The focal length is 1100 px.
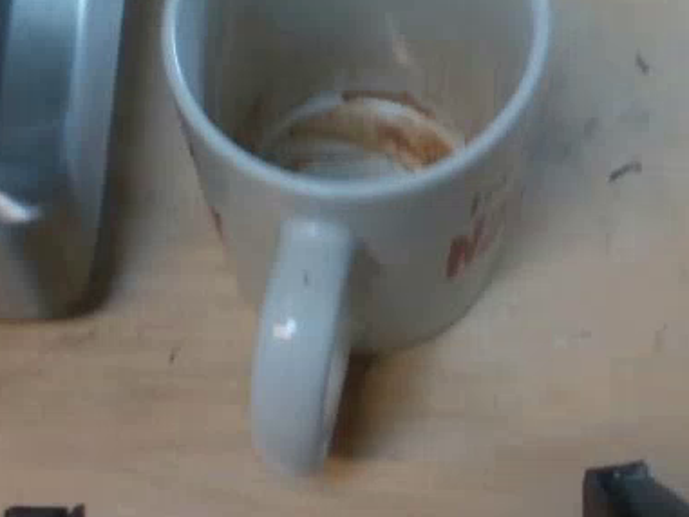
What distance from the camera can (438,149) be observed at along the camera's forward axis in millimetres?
328

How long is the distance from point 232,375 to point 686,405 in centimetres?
12.4

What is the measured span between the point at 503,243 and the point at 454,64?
0.058 m

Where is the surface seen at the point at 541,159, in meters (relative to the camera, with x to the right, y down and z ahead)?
(0.059, -0.029, 0.335)

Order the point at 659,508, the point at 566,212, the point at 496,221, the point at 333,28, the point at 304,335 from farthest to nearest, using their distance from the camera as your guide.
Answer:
1. the point at 566,212
2. the point at 333,28
3. the point at 496,221
4. the point at 304,335
5. the point at 659,508

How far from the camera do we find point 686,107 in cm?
34.1

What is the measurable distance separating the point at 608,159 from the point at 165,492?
0.162 metres

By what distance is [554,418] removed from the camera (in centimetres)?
30.2

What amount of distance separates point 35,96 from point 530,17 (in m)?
0.125

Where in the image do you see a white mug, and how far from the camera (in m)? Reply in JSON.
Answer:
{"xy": [353, 84], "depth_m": 0.321}

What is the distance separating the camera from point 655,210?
1.074 ft

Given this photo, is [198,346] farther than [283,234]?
Yes

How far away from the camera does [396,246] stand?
24.4 centimetres

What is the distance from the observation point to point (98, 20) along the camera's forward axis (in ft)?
0.993

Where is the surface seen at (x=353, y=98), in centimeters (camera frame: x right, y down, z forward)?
(0.3, -4.7, 32.6)

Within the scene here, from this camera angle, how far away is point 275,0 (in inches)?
10.92

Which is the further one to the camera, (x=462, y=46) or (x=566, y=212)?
(x=566, y=212)

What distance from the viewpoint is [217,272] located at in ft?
1.053
